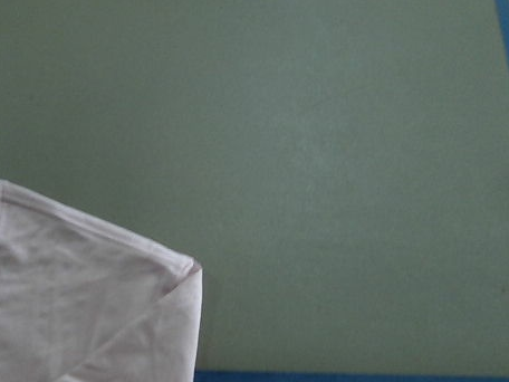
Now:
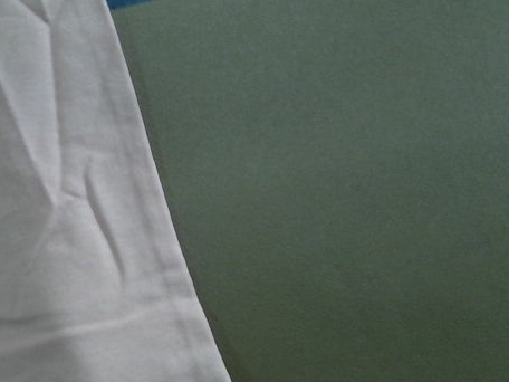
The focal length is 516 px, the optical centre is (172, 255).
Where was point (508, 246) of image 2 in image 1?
out of view
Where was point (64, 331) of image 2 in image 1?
out of view
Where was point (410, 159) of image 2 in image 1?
out of view
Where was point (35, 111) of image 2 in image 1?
out of view
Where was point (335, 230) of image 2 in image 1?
out of view
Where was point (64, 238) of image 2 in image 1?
out of view
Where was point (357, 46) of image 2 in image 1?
out of view
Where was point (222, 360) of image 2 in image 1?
out of view
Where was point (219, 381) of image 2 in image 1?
out of view
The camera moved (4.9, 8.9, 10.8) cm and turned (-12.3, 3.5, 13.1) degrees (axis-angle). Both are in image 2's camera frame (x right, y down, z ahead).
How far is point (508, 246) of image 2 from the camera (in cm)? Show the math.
Match in image 1: out of view, so can't triangulate
Depth by eye ~ 16.6 cm
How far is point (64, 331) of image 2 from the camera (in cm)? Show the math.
Match in image 1: out of view, so can't triangulate
Depth by eye ~ 17.2 cm
